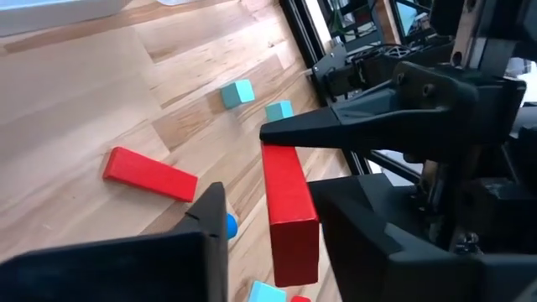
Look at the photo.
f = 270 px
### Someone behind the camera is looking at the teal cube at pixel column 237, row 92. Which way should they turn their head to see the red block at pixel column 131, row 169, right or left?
left

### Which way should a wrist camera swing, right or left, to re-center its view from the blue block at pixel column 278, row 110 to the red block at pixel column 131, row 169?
left

